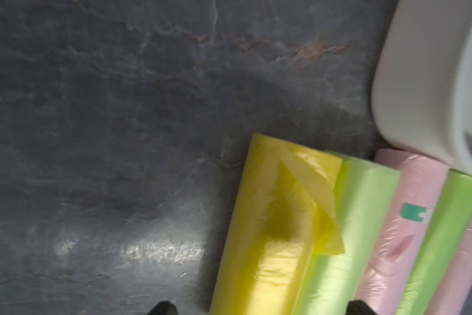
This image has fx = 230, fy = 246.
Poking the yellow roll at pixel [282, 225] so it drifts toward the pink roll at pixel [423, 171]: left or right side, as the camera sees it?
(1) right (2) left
(2)
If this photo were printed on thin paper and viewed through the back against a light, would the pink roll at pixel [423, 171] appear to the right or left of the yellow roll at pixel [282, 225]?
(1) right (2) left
(2)
